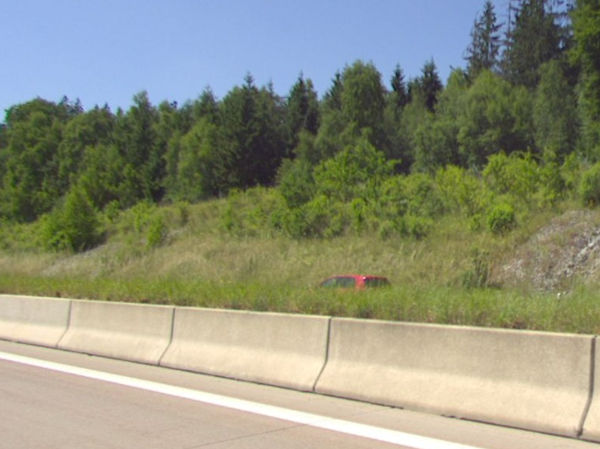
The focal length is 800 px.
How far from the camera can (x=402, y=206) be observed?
176ft

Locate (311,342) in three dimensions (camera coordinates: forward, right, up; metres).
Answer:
(9.24, 0.15, -1.31)

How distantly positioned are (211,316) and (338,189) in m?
50.2

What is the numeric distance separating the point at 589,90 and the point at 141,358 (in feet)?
180

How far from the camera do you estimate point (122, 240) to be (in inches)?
3312

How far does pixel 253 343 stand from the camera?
399 inches

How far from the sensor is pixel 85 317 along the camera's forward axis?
14035 mm

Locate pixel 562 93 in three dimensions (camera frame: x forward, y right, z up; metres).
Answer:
(63.14, 21.37, 10.54)

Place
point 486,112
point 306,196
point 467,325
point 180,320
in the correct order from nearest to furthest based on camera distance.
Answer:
point 467,325 < point 180,320 < point 486,112 < point 306,196

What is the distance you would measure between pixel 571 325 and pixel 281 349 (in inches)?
152

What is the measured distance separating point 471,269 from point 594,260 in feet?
20.2

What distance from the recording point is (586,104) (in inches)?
2701

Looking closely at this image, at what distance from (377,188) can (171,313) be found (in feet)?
160

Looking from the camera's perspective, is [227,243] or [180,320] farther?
[227,243]

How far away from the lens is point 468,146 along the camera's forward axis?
6040 centimetres

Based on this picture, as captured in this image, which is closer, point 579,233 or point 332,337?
point 332,337

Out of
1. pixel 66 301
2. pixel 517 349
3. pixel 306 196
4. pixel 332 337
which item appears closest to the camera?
pixel 517 349

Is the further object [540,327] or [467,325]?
[467,325]

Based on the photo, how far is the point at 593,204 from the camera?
42342mm

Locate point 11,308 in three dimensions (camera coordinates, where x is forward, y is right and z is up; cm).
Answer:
(1677, -532, -157)

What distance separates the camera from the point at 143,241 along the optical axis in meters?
81.5

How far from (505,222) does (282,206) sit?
80.9 feet

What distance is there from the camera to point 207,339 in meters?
11.0
